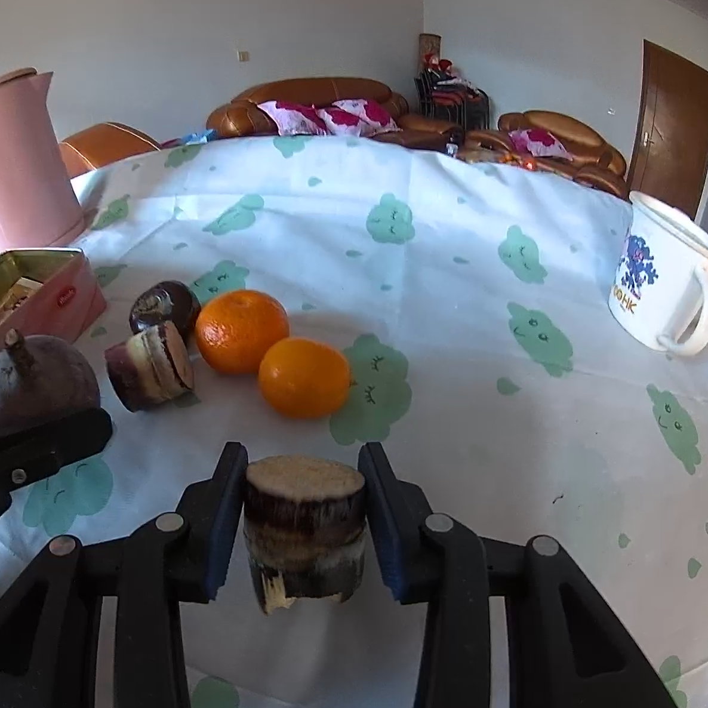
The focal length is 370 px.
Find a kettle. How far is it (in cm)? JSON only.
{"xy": [28, 169], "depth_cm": 27.2}
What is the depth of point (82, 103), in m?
1.612
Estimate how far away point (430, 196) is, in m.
0.298
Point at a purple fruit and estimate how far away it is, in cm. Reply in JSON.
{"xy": [39, 376], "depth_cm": 9.8}
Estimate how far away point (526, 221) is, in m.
0.268
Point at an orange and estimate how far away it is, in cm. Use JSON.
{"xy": [237, 325], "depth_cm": 17.0}
